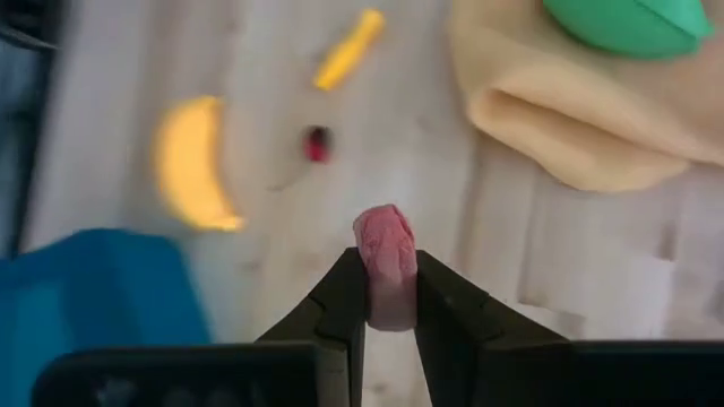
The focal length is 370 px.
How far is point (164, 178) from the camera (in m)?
0.236
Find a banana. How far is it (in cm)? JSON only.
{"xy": [187, 146], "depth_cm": 23.8}
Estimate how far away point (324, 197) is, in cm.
25.5
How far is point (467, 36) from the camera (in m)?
0.227
